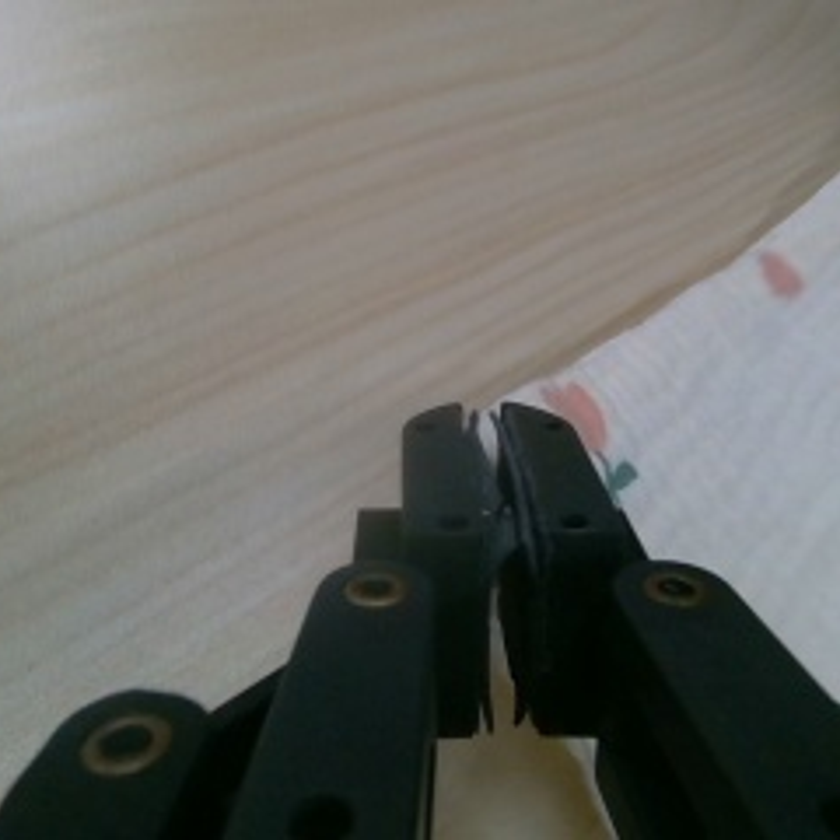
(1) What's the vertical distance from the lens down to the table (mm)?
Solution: It's 120 mm up.
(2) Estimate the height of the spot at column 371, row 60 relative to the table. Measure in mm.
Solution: It's 0 mm up.
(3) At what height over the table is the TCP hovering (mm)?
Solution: I'd estimate 26 mm.
